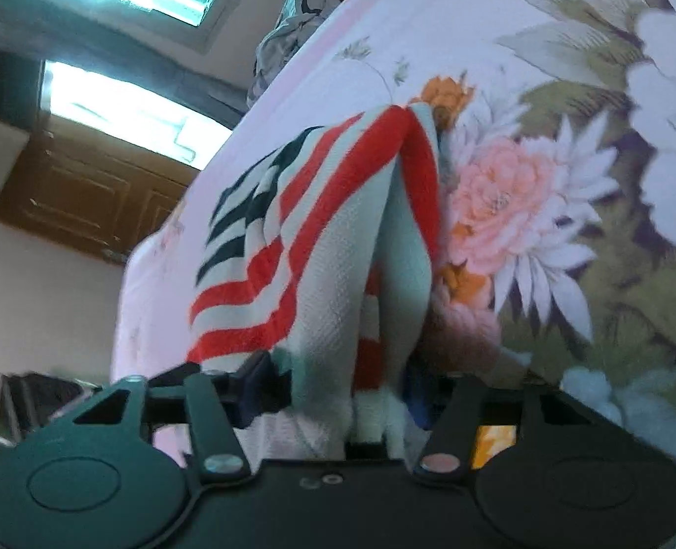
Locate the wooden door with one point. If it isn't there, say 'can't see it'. (91,194)
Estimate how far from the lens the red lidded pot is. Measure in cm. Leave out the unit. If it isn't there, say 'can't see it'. can't see it
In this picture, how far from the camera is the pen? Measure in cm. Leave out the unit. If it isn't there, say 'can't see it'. can't see it
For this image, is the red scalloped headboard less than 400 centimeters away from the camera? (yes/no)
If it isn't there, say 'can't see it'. can't see it
